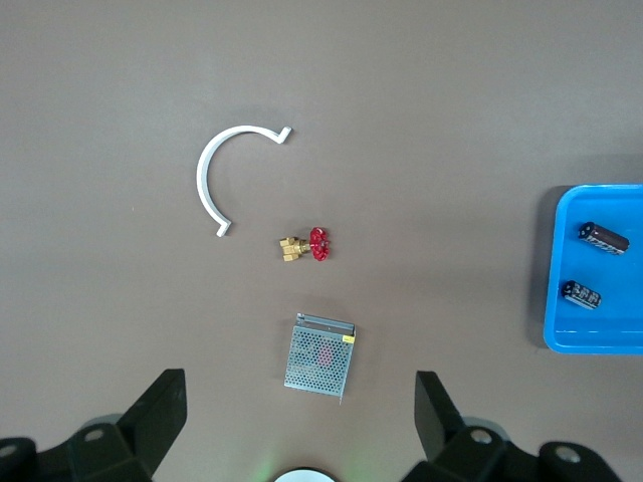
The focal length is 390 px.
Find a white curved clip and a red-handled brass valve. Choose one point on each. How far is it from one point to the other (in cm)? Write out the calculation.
White curved clip: pixel (208, 153), depth ≈ 59.2 cm
Red-handled brass valve: pixel (293, 246), depth ≈ 60.8 cm
Difference across the image ≈ 19.2 cm
Depth difference = 60.8 − 59.2 = 1.6 cm
Distance = √(difference across the image² + depth difference²) = √(19.2² + 1.6²) = 19.3 cm
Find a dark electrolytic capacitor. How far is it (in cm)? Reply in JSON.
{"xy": [573, 291], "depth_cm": 58.8}
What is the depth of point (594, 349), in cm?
60.5
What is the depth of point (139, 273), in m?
0.658
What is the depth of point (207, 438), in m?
0.713
